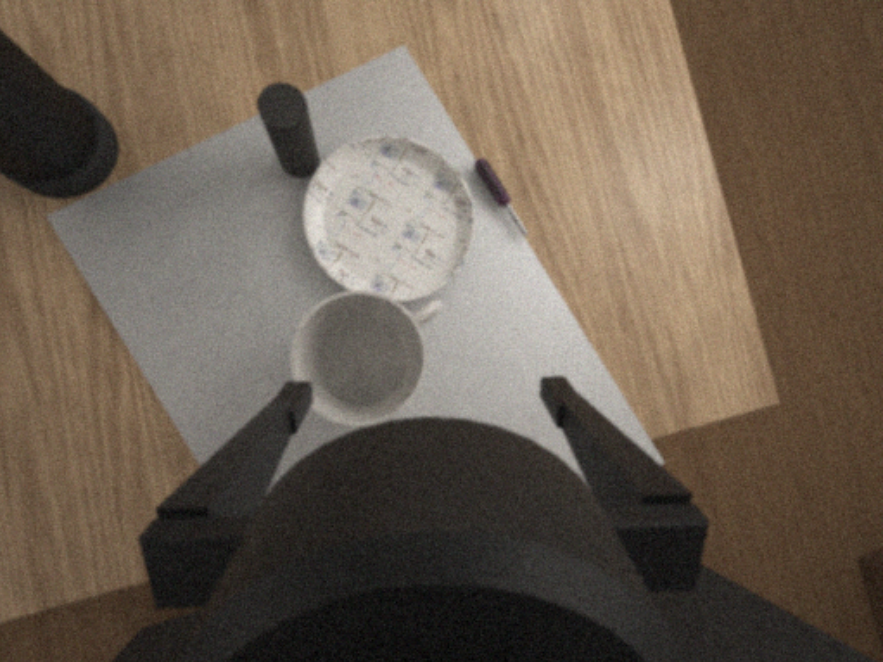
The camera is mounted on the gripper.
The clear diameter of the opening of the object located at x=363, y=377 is 0.09 m.
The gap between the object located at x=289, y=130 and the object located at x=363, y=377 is 0.13 m.
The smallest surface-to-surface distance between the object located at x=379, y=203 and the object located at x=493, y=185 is 0.02 m.
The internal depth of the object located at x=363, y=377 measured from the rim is 0.08 m.
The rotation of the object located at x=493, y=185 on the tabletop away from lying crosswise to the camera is 57°.
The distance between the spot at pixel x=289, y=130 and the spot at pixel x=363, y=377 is 0.20 m.
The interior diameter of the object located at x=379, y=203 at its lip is 0.15 m.
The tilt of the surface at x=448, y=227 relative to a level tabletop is 2°.
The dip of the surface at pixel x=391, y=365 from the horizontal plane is 0°.
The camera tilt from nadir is 11°.
